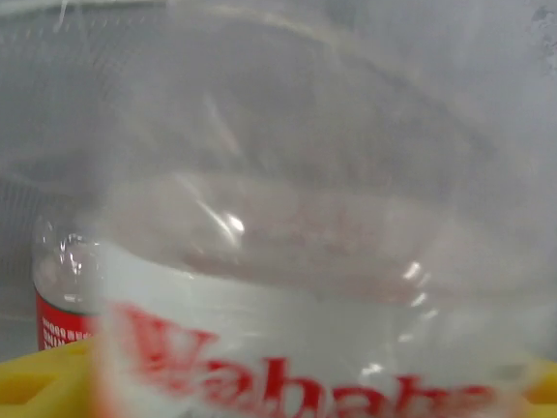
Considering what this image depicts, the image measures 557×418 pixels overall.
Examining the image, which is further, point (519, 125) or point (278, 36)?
point (519, 125)

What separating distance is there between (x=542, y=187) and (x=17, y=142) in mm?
483

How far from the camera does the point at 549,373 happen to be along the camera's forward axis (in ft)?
0.23

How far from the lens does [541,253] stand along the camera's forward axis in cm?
43.5

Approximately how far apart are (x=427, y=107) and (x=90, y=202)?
1.224 ft

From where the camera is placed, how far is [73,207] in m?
0.21

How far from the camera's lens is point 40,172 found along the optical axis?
179mm

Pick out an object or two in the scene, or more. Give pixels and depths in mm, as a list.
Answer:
- red-lettered white label (307, 365): 46 mm

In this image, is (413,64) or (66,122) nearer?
(66,122)

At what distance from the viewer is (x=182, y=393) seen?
4.3cm

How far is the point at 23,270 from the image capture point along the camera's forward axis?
20.4 centimetres

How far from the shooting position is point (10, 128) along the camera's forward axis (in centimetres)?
15.3

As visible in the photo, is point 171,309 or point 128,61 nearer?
point 171,309

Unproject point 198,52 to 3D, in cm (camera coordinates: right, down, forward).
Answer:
(-3.3, -6.5, 15.8)

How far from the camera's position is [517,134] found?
0.40m

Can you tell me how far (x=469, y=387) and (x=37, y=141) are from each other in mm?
184

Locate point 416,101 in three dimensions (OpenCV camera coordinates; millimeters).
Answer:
(157, -123, 434)
